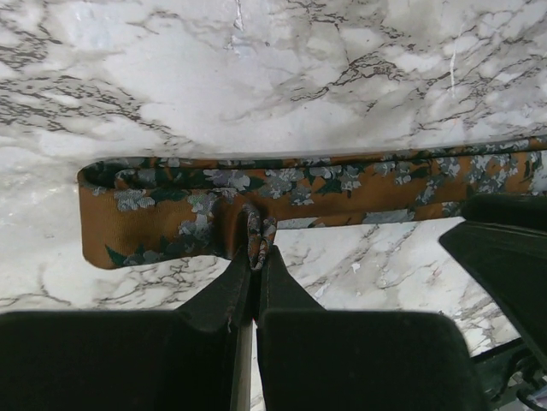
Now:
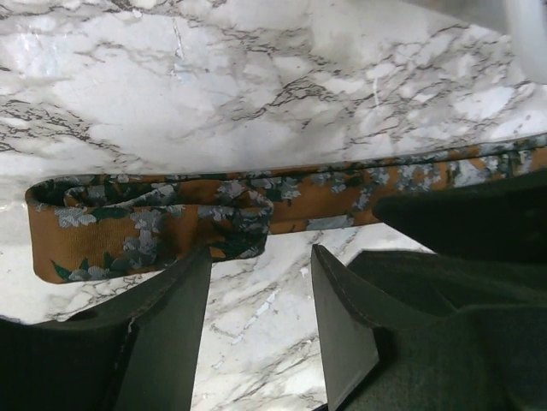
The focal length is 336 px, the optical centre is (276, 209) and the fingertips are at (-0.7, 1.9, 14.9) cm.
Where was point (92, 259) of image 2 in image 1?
[148, 244]
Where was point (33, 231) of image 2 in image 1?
[84, 215]
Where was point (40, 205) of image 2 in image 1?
[98, 188]
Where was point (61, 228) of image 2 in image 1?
[120, 211]
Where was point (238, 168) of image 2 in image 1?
[294, 154]
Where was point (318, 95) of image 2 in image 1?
[387, 73]
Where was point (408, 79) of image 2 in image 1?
[492, 55]
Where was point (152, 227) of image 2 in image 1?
[208, 211]
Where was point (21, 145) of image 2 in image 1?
[72, 124]
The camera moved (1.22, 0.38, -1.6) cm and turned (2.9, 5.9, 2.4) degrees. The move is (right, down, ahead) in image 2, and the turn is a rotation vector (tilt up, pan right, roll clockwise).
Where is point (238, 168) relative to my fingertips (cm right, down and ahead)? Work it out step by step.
Match in image 1: (294, 154)
Lens distortion: small
With the camera's turn undone = (294, 154) rotated by (-2.9, -5.9, -2.4) degrees = (257, 171)
Shift in x = 257 − 238 = 19 px
Pixels from centre = 257 − 276 = -19 px
Depth = (focal length × move right − pixels from centre × move ahead) / shift = (336 × 1.22 − (-19) × (-1.6)) / 19 = (409.92 − 30.4) / 19 = 379.52 / 19 = 20.0 cm
Right of the camera = (x − centre x) × depth / focal length = (238 − 276) × 20.0 / 336 = -2.3 cm
Down from the camera = (y − centre y) × depth / focal length = (168 − 209) × 20.0 / 336 = -2.4 cm
From the fingertips = (right, down, depth) − fingertips = (-2.3, -2.4, 20.0) − (-0.7, 1.9, 14.9) = (-1.6, -4.3, 5.1) cm
Would the fingertips close on that exact spot? no
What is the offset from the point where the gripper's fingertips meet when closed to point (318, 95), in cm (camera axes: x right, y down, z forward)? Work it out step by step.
Match in image 1: (387, 73)
Lens distortion: small
With the camera's turn undone = (387, 73) rotated by (-2.9, -5.9, -2.4) degrees = (343, 92)
Shift in x = 343 − 318 = 25 px
Pixels from centre = 343 − 276 = 67 px
Depth = (focal length × move right − pixels from centre × move ahead) / shift = (336 × 1.22 − 67 × (-1.6)) / 25 = (409.92 − (-107.2)) / 25 = 517.12 / 25 = 20.7 cm
Right of the camera = (x − centre x) × depth / focal length = (318 − 276) × 20.7 / 336 = 2.6 cm
Down from the camera = (y − centre y) × depth / focal length = (95 − 209) × 20.7 / 336 = -7.0 cm
From the fingertips = (right, down, depth) − fingertips = (2.6, -7.0, 20.7) − (-0.7, 1.9, 14.9) = (3.3, -8.9, 5.8) cm
Would the fingertips close on that exact spot? no
